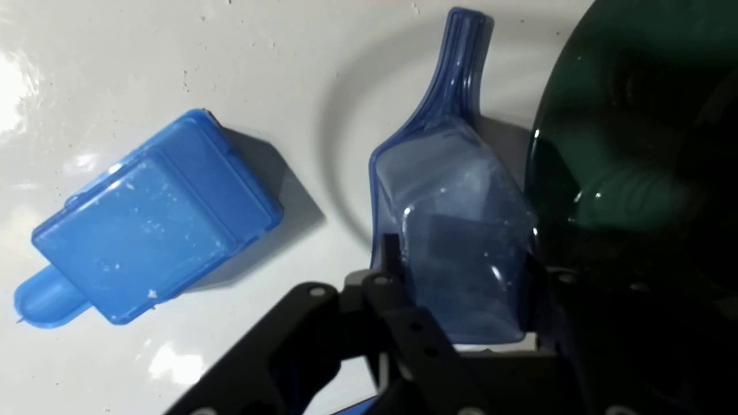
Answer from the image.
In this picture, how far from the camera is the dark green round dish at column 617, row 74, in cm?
About 18.6 cm

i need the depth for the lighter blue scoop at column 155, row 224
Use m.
About 0.147 m

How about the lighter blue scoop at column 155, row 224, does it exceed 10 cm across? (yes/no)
No

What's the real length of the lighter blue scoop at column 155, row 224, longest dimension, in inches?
About 5.0 in

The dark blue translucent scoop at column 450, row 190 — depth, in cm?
About 14.9 cm

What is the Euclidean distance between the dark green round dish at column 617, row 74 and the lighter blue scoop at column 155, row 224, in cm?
About 19.8 cm

